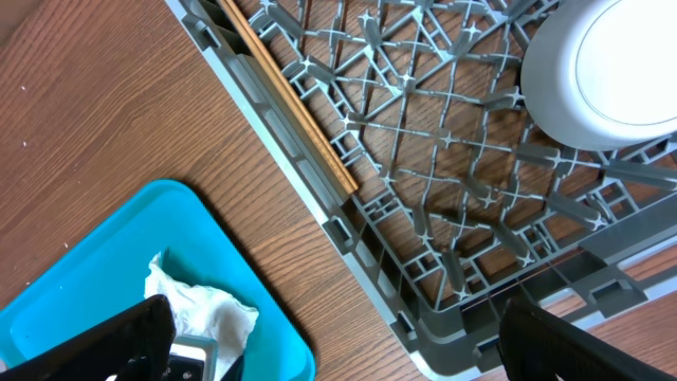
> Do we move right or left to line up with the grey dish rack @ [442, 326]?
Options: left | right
right
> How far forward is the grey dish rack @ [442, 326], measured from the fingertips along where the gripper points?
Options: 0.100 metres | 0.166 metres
0.166 metres
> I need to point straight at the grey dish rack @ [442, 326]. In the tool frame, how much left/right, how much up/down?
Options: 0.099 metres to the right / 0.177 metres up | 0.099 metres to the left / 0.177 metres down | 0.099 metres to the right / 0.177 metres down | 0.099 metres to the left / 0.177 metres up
0.099 metres to the right / 0.177 metres down
